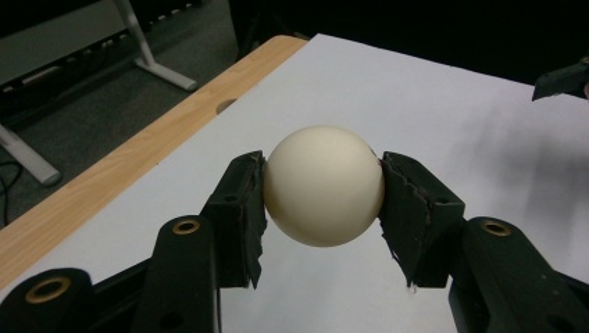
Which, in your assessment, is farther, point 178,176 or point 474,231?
point 178,176

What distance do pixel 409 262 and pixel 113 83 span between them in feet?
6.26

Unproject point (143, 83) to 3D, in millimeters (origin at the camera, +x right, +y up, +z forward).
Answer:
(-808, 446, 1618)

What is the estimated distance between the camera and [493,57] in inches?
30.48

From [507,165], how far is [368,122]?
0.17 m

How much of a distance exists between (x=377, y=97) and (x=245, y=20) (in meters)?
1.22

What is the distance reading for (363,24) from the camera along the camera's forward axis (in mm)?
1027

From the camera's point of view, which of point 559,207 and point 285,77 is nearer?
point 559,207

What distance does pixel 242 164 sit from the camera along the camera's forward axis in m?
0.10

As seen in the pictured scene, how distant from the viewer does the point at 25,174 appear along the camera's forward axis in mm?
1227

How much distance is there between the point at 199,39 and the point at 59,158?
108.6cm

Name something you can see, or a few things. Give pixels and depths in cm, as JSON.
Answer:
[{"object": "smooth cream-white ball", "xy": [322, 185], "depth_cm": 9.1}]

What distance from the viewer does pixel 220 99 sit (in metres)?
0.49

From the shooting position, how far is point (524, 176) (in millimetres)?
343

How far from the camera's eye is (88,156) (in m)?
1.27

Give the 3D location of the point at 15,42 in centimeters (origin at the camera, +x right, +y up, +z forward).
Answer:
(-115.3, 51.6, 124.6)

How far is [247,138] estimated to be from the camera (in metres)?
0.40

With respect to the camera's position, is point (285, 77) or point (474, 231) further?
point (285, 77)
